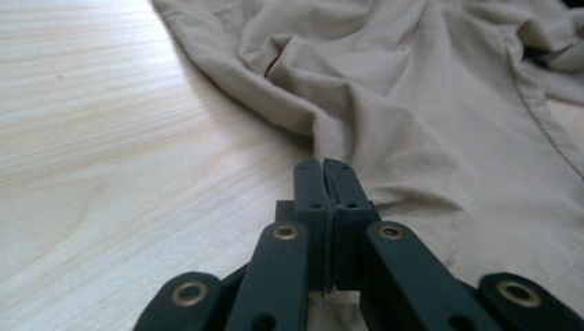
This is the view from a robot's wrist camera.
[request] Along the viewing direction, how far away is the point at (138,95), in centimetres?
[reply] 16
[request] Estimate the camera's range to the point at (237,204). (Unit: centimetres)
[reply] 14
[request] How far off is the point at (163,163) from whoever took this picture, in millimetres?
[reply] 138
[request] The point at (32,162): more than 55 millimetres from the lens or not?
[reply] Yes.
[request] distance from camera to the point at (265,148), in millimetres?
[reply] 162
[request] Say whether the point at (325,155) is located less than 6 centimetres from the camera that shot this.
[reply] No.
